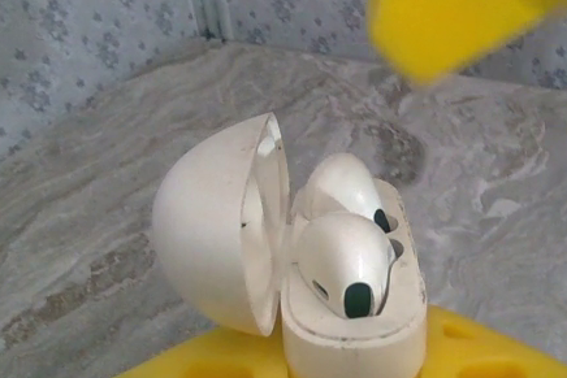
Moving the round whitish charging case located at (225, 222) horizontally to reach the seated earbud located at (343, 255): right or left?
=> right
Is the seated earbud too wide to grasp if the fingers open to 3.4 centimeters? True or false?
=> False
